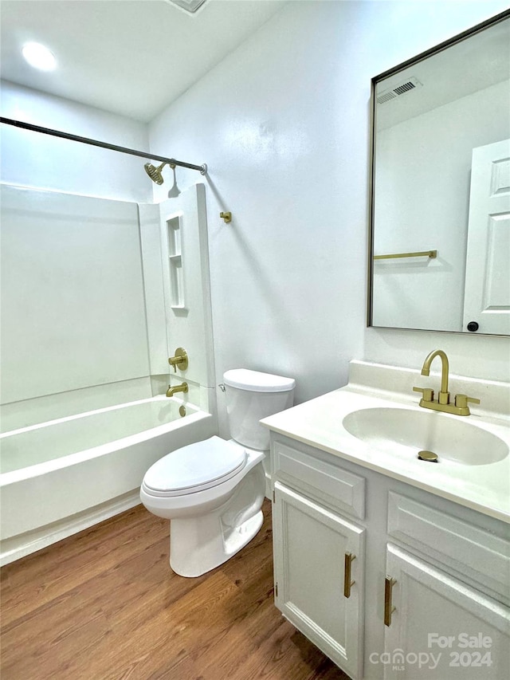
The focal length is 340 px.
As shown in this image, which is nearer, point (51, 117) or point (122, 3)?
point (122, 3)

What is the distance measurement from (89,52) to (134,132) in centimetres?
74

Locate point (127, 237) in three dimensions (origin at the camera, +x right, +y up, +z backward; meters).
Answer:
(-0.96, 0.77, -2.55)

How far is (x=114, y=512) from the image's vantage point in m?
1.97

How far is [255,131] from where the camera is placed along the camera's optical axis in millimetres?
1757

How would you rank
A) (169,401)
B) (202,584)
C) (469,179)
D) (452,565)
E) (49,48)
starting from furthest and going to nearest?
(169,401)
(49,48)
(202,584)
(469,179)
(452,565)

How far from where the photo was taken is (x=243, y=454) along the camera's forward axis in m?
1.61

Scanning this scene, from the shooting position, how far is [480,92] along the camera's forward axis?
3.45 feet

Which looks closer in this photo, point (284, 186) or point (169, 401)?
point (284, 186)

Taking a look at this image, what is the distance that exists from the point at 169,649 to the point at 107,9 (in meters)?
2.66

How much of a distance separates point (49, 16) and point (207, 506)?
2344 mm

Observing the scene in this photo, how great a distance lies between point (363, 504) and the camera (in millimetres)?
889

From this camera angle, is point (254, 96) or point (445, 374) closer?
point (445, 374)

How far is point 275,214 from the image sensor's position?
1710 mm

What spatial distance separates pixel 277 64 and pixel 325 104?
1.30ft

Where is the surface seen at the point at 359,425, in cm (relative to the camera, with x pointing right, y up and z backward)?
(36, -30, -117)

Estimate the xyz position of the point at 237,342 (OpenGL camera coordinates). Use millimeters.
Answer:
(-110, -15, -2074)

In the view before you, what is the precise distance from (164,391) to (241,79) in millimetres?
2165

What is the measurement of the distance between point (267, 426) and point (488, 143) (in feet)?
3.70

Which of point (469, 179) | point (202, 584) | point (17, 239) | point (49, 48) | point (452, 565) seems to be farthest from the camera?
point (17, 239)

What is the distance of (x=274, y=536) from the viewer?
118 centimetres

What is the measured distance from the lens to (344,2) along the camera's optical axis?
1314mm

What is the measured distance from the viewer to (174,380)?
2.68 m
